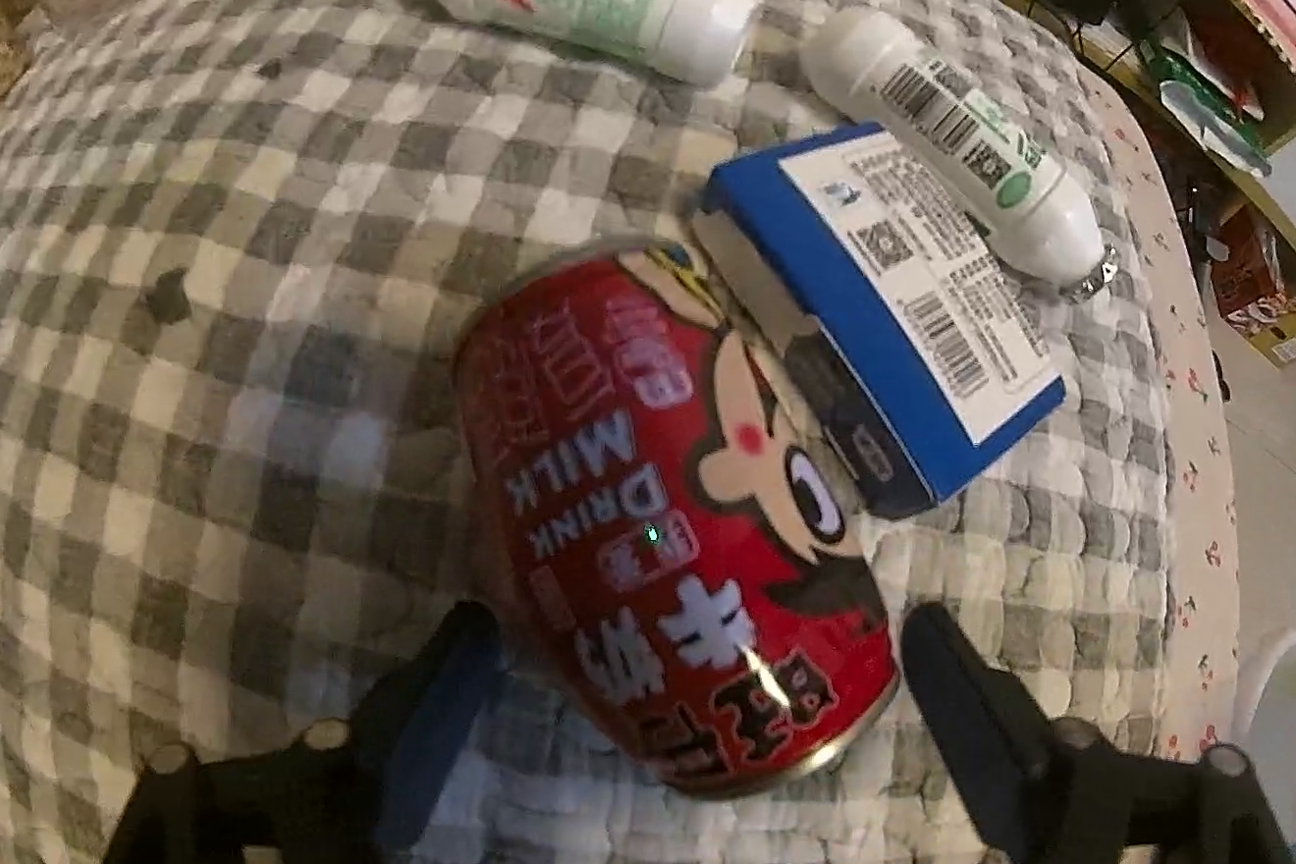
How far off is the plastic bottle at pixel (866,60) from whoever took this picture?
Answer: 14.2 centimeters.
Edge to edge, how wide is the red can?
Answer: 5.0 centimeters.
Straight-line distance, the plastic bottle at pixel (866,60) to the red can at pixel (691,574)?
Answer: 15.2 centimeters.
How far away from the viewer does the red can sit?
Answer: 7.8 centimeters.
